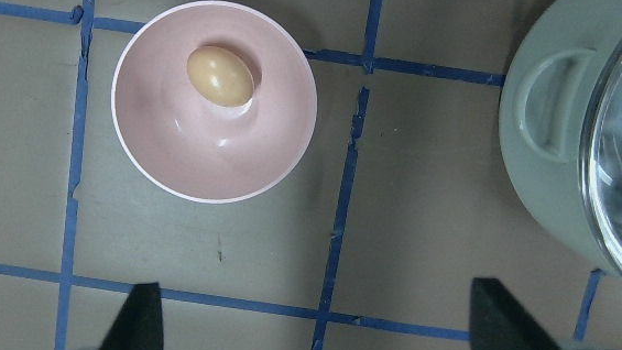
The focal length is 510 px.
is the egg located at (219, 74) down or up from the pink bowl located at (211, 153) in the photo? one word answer up
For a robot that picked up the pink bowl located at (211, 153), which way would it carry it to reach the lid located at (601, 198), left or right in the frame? right
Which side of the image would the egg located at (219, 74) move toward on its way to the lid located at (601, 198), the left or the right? right
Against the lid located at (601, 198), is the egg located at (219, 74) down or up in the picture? up
